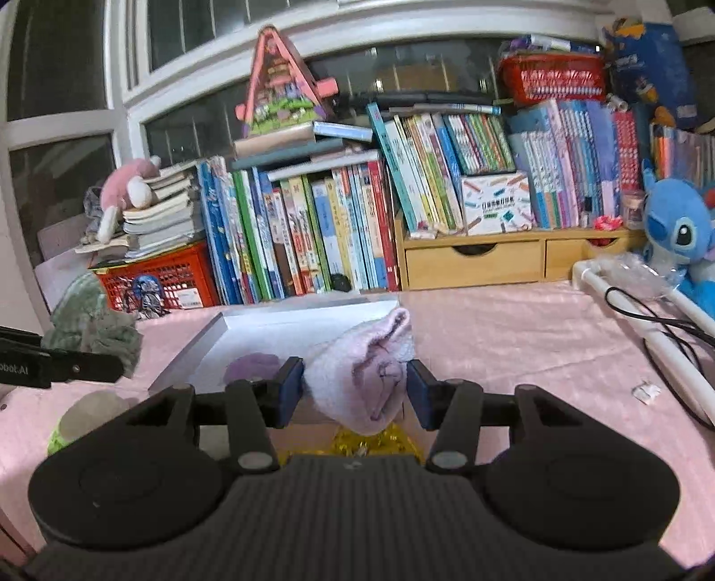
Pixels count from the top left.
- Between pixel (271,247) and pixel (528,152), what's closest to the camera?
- That's pixel (528,152).
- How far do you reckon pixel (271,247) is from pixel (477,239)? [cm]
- It comes to 37.5 cm.
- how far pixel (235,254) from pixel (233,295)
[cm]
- It comes to 8.8 cm.
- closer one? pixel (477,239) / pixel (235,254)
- Should be pixel (477,239).
